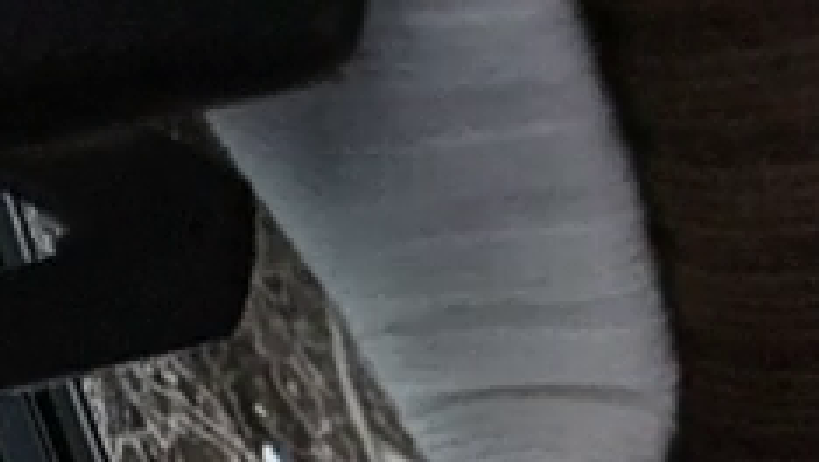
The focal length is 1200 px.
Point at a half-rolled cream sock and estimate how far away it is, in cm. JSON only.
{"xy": [453, 187], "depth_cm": 7.3}
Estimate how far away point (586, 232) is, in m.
0.074
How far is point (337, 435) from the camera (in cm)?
11.5
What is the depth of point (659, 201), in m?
0.076
